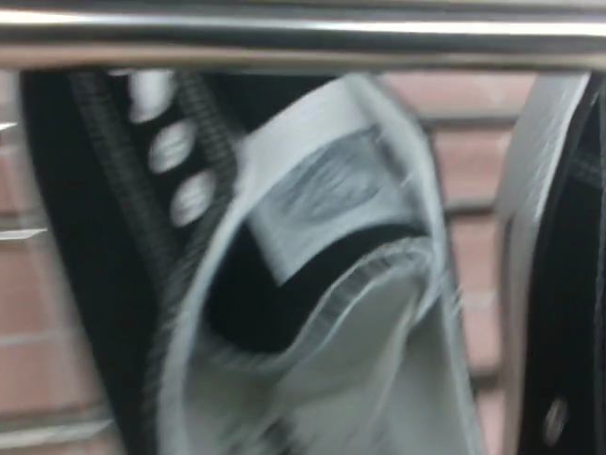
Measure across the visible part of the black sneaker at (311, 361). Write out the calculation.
Real size ≈ 7.3 cm
Endpoints: (106, 397), (459, 336)
Size in the image = √((459 - 106)² + (397 - 336)²) = 358 px
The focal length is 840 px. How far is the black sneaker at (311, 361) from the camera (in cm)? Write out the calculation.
Distance = focal length · real size / size in the image = 840 · 7.3 / 358 = 17.1 cm
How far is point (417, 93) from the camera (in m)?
0.377
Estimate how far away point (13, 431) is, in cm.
28.2
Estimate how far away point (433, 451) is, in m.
0.183
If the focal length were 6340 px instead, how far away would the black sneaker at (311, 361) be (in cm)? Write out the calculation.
Distance = focal length · real size / size in the image = 6340 · 7.3 / 358 = 129.3 cm
